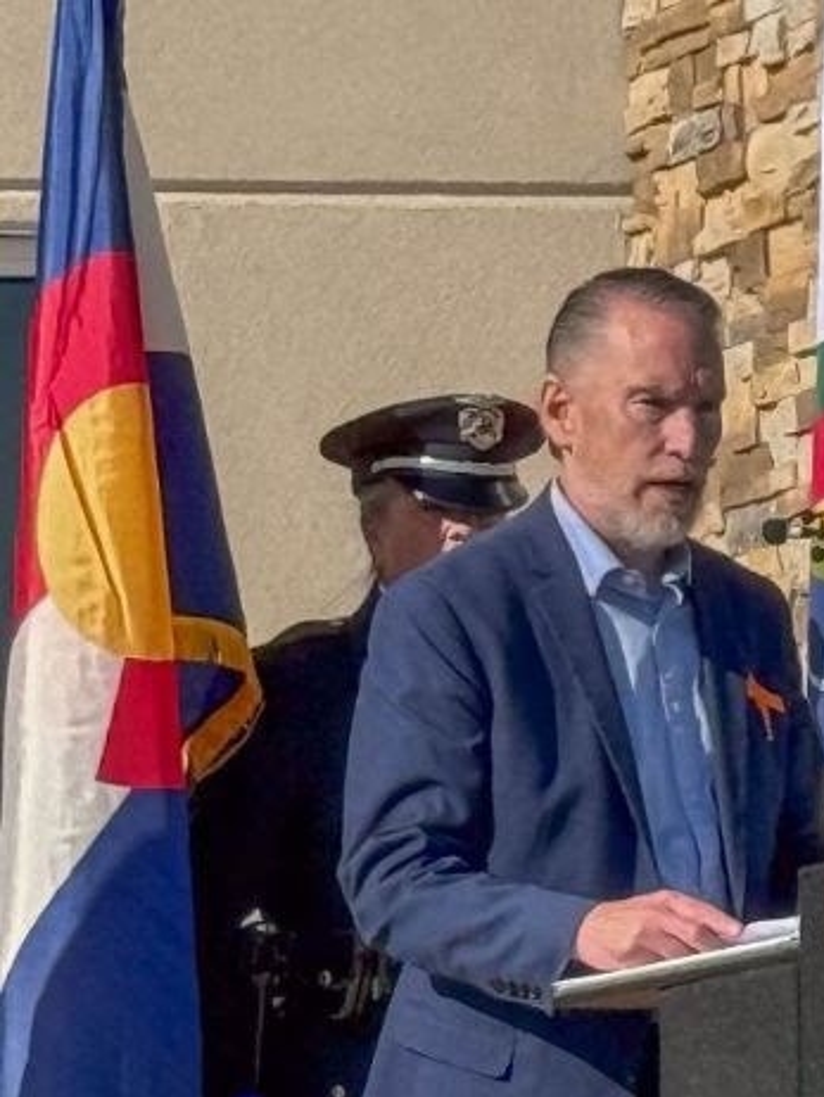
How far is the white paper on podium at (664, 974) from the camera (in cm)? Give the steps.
Edge pixels: (554, 1009), (800, 935)
True size ~ 23.0 cm
Size in pixels = sqrt((800 - 554)**2 + (1009 - 935)**2) = 257 px
Focal length ~ 7340 px
Depth = focal length * true size / size in pixels = 7340 * 23.0 / 257 = 656.9 cm
